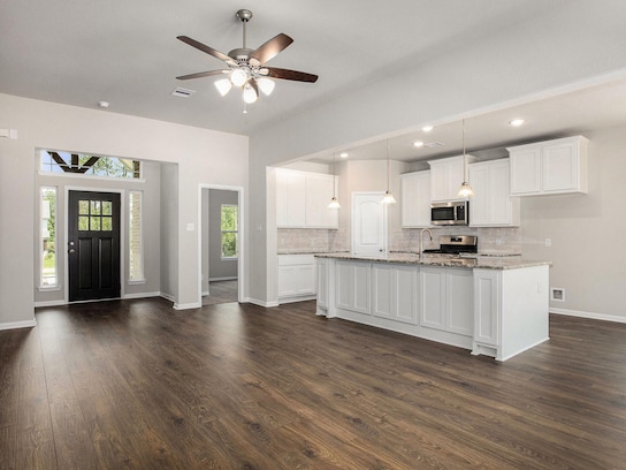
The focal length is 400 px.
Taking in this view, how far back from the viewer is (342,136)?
5065mm

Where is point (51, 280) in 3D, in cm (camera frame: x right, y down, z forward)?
(-448, 78, 673)

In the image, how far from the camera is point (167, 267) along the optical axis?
737 cm

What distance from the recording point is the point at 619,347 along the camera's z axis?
4.36 meters

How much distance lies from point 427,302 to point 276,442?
2760 mm

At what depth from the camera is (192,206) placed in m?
6.49

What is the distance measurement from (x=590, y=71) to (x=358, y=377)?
2950 millimetres

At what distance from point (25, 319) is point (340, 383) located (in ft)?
14.5

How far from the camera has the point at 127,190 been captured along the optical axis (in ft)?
24.3

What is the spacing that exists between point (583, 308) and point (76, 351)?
22.1 feet

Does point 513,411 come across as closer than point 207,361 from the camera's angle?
Yes

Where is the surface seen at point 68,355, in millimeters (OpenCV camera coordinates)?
(-2455, 1206, 3945)

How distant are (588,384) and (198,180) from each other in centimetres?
568

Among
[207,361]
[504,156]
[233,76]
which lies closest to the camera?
[233,76]

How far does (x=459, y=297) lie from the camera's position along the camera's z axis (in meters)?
4.27

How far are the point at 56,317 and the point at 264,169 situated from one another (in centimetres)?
384

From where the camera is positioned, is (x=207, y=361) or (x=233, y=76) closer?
(x=233, y=76)

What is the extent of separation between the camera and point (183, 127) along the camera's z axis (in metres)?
6.38

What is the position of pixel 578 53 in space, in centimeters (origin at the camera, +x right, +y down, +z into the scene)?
(198, -135, 303)

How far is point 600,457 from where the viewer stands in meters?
2.19

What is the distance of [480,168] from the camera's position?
678 centimetres

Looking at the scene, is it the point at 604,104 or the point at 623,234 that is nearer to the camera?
the point at 604,104

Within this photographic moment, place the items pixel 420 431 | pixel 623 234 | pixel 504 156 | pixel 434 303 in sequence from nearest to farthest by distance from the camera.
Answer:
pixel 420 431, pixel 434 303, pixel 623 234, pixel 504 156
